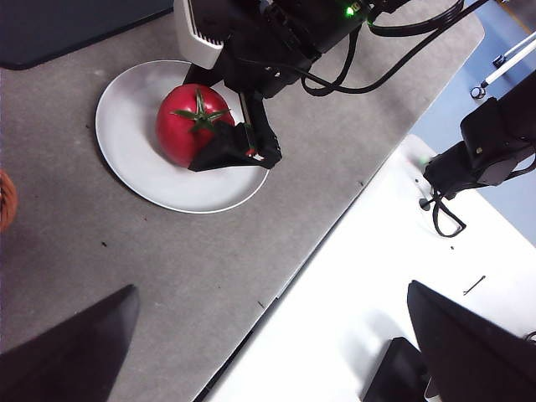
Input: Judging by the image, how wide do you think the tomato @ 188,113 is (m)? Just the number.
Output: 0.075
